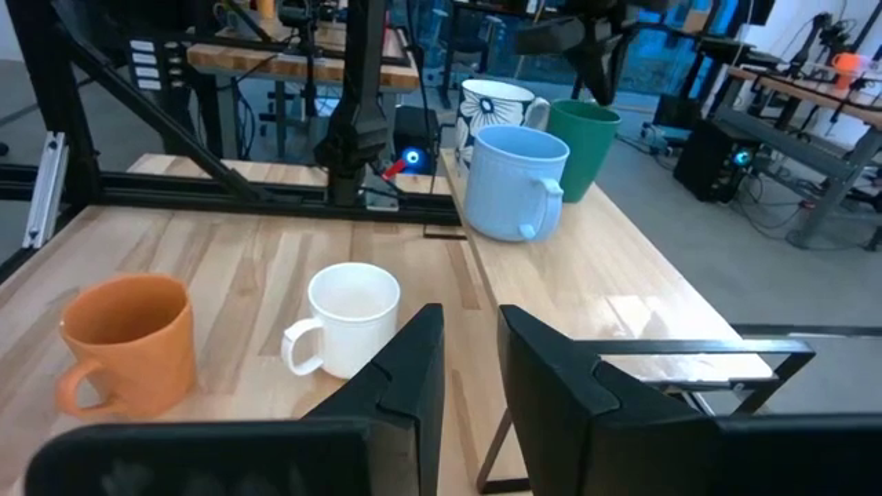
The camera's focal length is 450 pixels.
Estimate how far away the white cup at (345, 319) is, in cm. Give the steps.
Real size ~ 10.9 cm
Edge pixels: (321, 367), (373, 266)
Apparent size = sqrt((373 - 321)**2 + (367 - 266)**2) = 114 px
Depth = focal length * real size / apparent size = 450 * 10.9 / 114 = 43.0 cm
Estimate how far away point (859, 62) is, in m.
2.996
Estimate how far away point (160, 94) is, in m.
1.628
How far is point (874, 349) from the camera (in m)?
2.029
